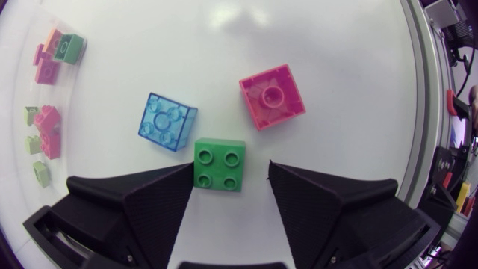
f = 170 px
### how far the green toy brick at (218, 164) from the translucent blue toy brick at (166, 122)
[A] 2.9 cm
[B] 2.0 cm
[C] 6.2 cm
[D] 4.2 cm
D

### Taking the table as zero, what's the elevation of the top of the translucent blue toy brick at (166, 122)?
2.0 cm

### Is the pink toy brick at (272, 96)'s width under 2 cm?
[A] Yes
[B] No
B

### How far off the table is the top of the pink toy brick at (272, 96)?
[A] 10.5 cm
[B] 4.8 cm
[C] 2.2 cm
C

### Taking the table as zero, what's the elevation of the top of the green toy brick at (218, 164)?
2.2 cm

